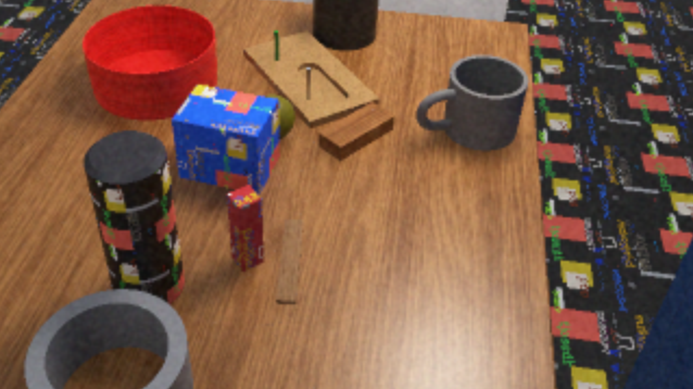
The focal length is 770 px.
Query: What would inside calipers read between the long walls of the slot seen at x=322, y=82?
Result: 2.5 centimetres.
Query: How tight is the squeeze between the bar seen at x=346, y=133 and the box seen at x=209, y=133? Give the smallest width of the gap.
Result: 3.9 centimetres.
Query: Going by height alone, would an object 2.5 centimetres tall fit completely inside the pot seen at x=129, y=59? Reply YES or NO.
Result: YES.
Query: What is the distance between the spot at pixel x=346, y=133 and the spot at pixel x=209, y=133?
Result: 13.5 centimetres.
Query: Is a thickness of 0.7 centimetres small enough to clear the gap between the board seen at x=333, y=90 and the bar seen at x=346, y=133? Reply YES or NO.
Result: YES.
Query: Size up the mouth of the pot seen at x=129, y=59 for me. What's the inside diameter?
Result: 12.6 centimetres.
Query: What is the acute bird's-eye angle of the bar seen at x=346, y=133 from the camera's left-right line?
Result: 45°.
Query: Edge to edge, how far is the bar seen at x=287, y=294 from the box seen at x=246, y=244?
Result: 1.3 centimetres.
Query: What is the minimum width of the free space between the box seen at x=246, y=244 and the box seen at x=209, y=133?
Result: 6.2 centimetres.
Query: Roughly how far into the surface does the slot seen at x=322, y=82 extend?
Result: 0.7 centimetres.
